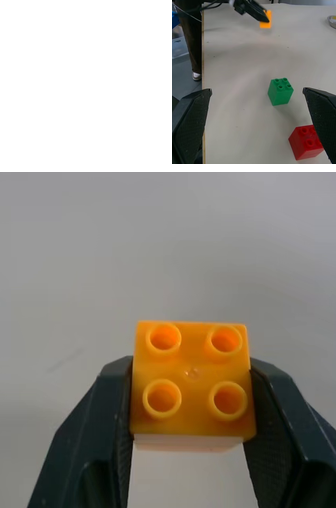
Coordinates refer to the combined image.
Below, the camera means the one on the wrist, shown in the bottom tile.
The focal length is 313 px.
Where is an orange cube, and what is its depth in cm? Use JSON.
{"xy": [193, 384], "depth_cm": 8.4}
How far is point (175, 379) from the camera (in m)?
0.08
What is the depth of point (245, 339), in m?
0.09
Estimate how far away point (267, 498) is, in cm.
7.1
